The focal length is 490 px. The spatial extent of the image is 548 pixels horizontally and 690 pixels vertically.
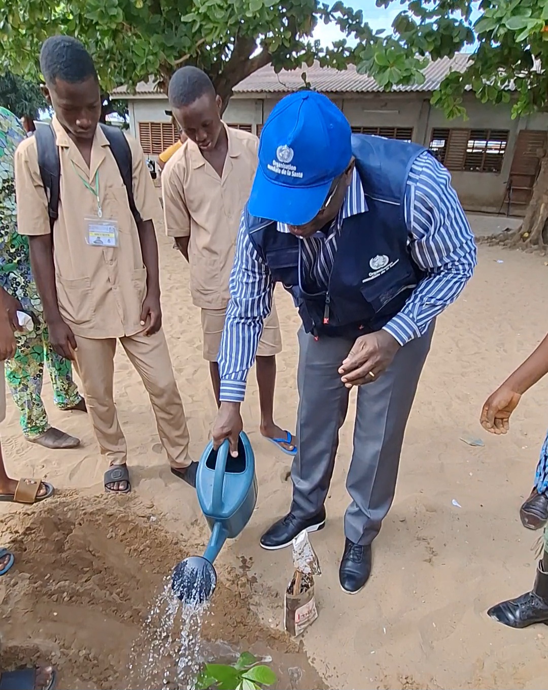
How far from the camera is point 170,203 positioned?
7.68 ft

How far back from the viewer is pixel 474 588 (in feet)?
6.31

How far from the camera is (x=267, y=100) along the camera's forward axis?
1229 cm

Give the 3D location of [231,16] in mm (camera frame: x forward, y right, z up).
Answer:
(4359, -382, 2924)

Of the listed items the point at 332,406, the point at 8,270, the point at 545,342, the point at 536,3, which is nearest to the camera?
the point at 545,342

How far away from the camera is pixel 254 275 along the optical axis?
159cm

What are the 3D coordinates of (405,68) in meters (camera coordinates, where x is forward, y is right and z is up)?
(4.55, 1.22, 2.56)

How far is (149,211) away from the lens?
2104 mm

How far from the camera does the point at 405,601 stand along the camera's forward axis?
6.14 ft

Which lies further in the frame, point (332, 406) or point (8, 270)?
point (8, 270)

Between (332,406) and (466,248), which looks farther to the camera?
(332,406)

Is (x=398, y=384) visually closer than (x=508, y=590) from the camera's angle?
Yes

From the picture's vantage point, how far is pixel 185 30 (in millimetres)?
5000

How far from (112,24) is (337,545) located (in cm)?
501

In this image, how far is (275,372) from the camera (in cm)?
270

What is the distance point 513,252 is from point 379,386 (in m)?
6.86

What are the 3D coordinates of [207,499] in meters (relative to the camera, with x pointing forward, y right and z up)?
(1.50, -0.20, -0.47)

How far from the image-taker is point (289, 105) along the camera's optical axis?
1195mm

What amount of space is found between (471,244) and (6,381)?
240 cm

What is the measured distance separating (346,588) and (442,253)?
1.32 meters

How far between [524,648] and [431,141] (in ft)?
38.5

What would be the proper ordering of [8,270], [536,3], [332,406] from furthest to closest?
[536,3] → [8,270] → [332,406]

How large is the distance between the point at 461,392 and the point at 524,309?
218 cm
